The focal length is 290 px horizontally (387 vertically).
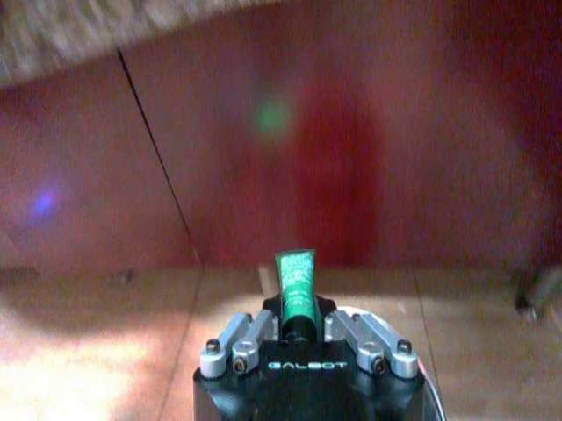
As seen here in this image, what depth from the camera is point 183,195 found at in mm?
512

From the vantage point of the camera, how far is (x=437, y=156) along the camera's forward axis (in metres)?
0.415

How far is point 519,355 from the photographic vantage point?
24.36 inches

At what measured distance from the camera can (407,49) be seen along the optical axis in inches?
13.52

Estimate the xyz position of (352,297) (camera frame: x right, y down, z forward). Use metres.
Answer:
(0.184, 0.162, 0.754)

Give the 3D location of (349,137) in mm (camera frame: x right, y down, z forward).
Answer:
(98, -86, 416)

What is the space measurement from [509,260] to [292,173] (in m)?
0.400

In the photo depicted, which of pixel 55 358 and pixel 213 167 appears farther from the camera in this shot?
pixel 55 358

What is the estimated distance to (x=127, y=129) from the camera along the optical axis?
17.84 inches

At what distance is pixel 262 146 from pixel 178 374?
523 millimetres

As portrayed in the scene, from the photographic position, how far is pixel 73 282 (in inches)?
37.38

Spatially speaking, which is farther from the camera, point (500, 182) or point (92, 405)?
point (92, 405)

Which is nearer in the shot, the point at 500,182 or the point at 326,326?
the point at 326,326

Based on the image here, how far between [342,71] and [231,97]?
0.154m

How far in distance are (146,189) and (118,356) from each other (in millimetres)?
456

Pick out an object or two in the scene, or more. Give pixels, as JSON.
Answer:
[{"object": "green tube", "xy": [297, 282]}]

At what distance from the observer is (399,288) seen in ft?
2.441

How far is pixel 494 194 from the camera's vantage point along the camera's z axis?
1.430ft
